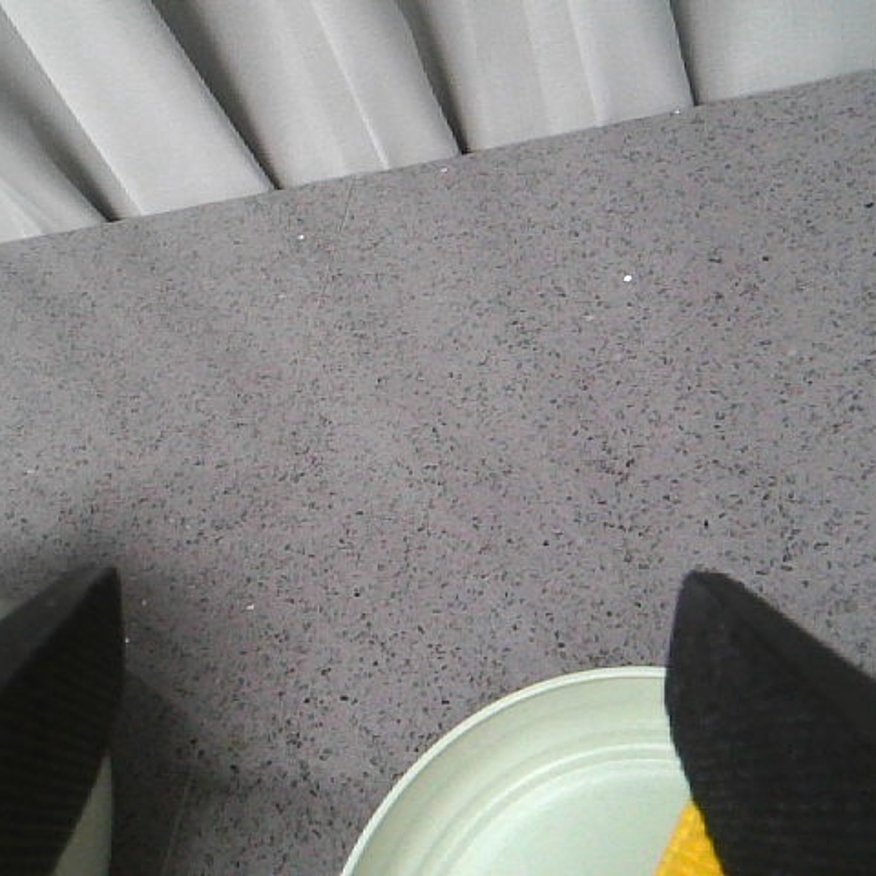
Please say if the green plate is on the left or right of the tool. Right.
In the gripper frame, how far must I translate up or down so I'm aligned with the green plate in cm? 14.6 centimeters down.
Given the gripper's current pointing direction, how far ahead of the fingertips is the green plate in cm? 13.0 centimeters.
